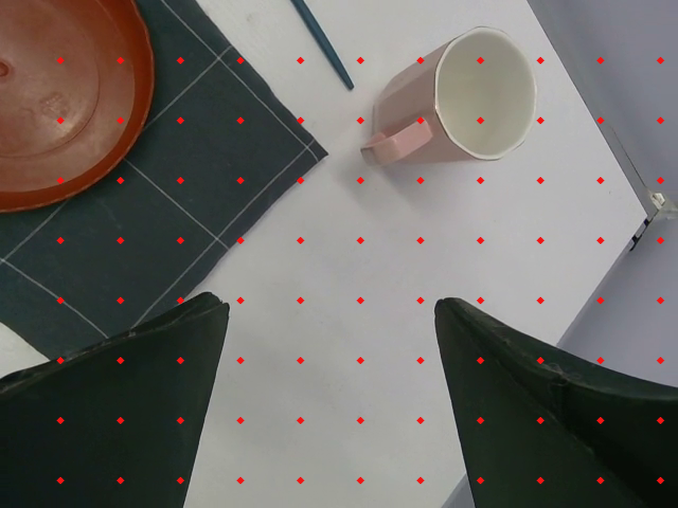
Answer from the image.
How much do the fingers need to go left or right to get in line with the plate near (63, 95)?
left: 172 millimeters
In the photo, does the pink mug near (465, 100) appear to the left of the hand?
no
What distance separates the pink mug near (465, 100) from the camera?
~323 millimeters
